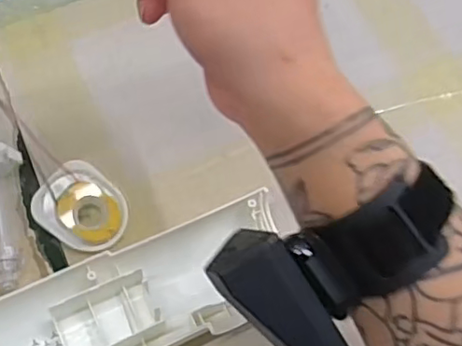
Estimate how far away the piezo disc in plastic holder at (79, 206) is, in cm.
37.3
